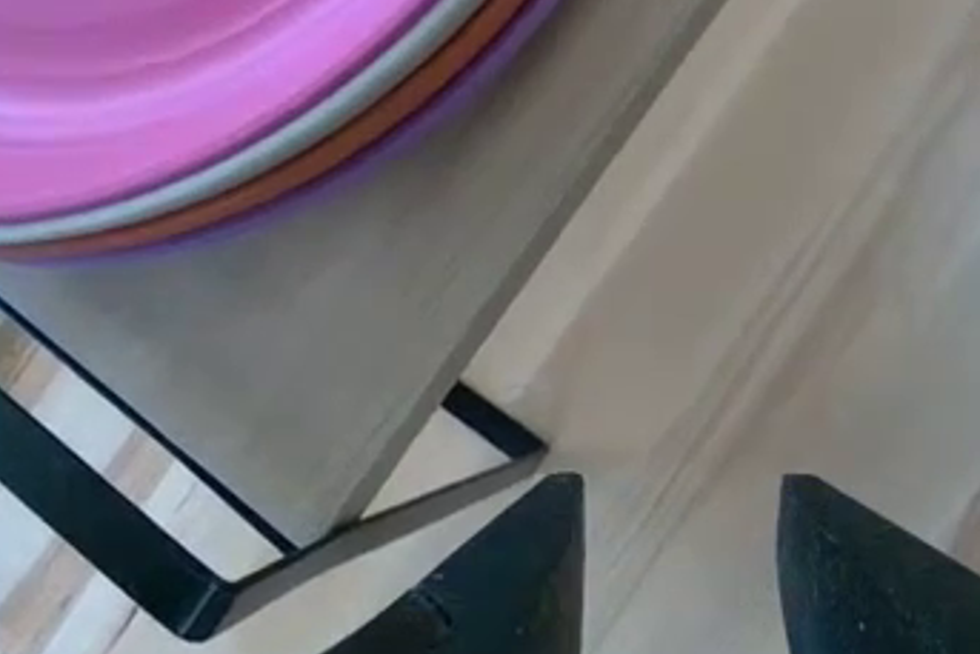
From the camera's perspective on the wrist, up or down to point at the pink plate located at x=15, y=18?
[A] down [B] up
B
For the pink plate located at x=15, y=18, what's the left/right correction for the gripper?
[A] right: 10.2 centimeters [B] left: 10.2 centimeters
B
